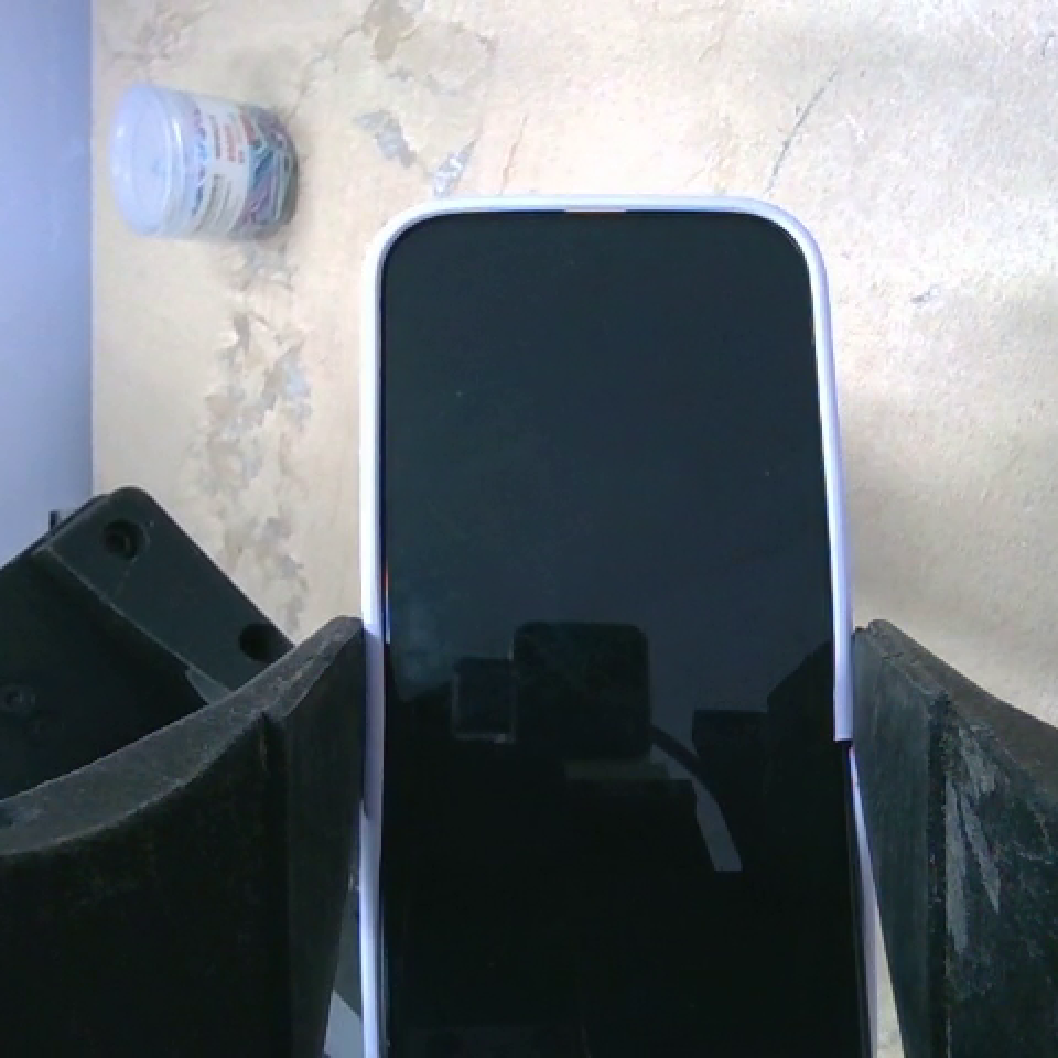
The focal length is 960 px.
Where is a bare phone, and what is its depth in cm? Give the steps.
Location: (611, 871)
Edges: (369, 628), (849, 628)
Size in pixels = 849 − 369 = 480 px
Physical size ≈ 7.0 cm
Distance = focal length × physical size / size in pixels = 960 × 7.0 / 480 = 14.0 cm
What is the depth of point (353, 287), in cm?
39.1
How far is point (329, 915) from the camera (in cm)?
11.8
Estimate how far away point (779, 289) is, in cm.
15.0
